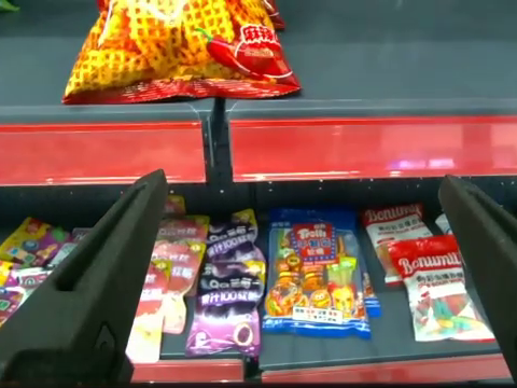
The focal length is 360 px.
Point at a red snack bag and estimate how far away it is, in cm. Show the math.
Location: (427, 259)
Opposite edges: (423, 238), (454, 339)
Apparent size = sqrt((454 - 423)^2 + (339 - 238)^2) = 106 px
True size: about 15.5 cm
Depth = focal length * true size / apparent size = 360 * 15.5 / 106 = 52.6 cm
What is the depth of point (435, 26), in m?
0.32
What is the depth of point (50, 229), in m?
0.60
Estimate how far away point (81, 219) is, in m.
0.64
